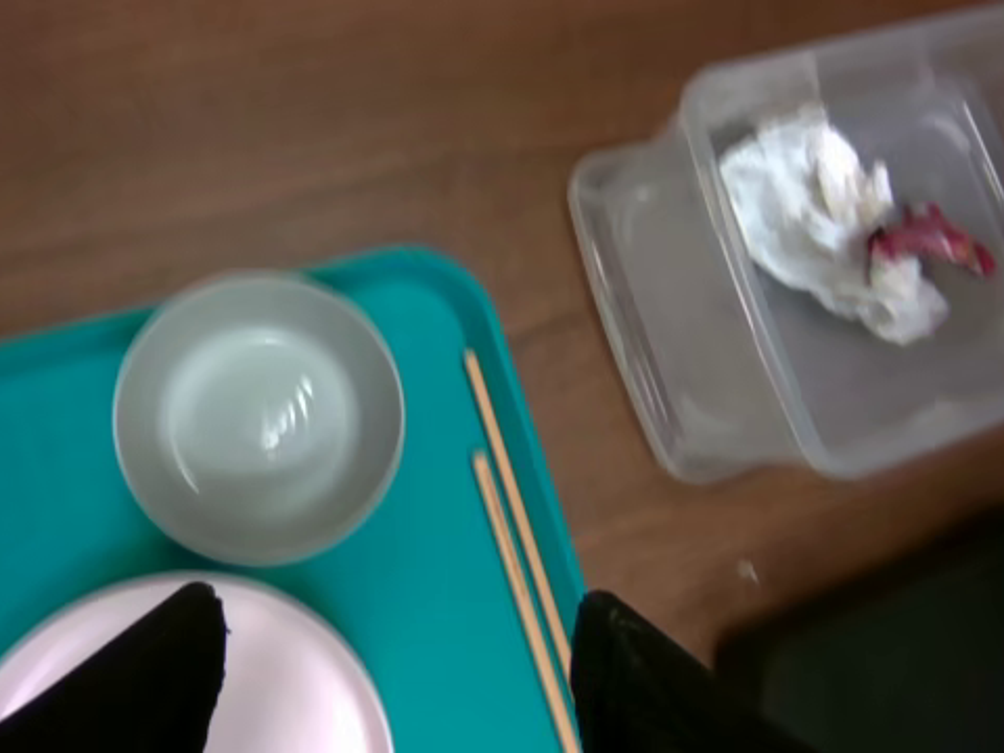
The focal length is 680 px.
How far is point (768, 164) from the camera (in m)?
0.378
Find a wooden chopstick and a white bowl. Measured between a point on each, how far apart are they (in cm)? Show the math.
Wooden chopstick: pixel (480, 459), depth ~ 34.8 cm
White bowl: pixel (258, 415), depth ~ 32.6 cm
Offset in the image plane ~ 11.1 cm
Depth offset = 34.8 - 32.6 = 2.2 cm
Total distance = sqrt(offset in the image plane**2 + depth offset**2) = sqrt(11.1**2 + 2.2**2) = 11.3 cm
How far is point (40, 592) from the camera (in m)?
0.299
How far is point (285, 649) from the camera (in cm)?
30.5
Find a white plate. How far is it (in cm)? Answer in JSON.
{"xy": [300, 701], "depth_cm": 30.7}
